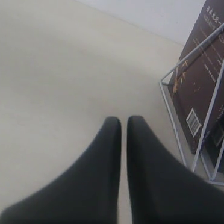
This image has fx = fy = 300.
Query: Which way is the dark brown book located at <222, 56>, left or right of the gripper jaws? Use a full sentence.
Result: To center on the dark brown book located at <222, 56>, the arm must translate right.
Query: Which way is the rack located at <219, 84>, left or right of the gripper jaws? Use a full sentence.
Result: To center on the rack located at <219, 84>, the arm must translate right.
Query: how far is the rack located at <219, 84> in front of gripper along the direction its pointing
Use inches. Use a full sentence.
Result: For the fingertips to be even with the rack located at <219, 84>, the arm must advance 9 inches.
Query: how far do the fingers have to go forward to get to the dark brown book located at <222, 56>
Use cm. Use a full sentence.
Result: The along-axis distance from the fingertips to the dark brown book located at <222, 56> works out to 26 centimeters.
